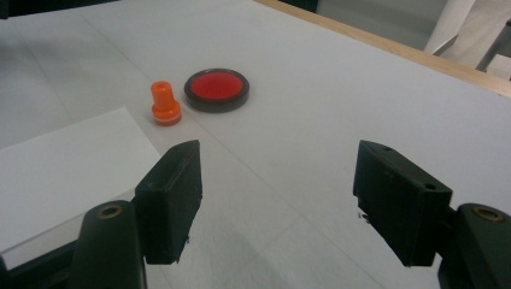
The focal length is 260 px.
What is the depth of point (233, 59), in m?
0.349
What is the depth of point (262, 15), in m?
0.473
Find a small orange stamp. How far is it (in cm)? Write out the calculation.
Position in the image: (165, 105)
Endpoints: (165, 80), (167, 125)
Size in the image = √((167 − 165)² + (125 − 80)²) = 45 px
Real size ≈ 4.0 cm
Depth = focal length × real size ÷ size in the image = 260 × 4.0 ÷ 45 = 23.1 cm
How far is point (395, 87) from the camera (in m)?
0.307
